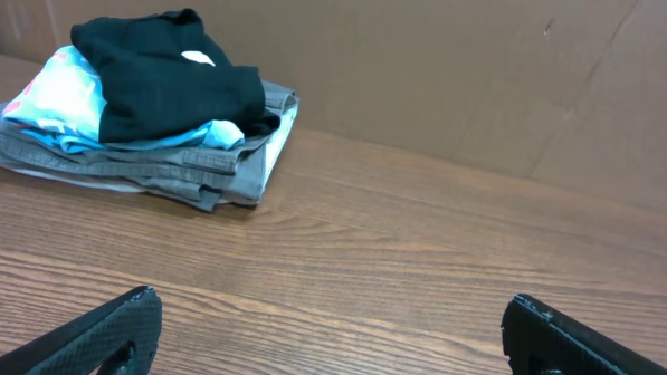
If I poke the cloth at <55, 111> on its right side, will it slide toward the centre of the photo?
No
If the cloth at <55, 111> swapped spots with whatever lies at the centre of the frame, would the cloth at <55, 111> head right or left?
Right
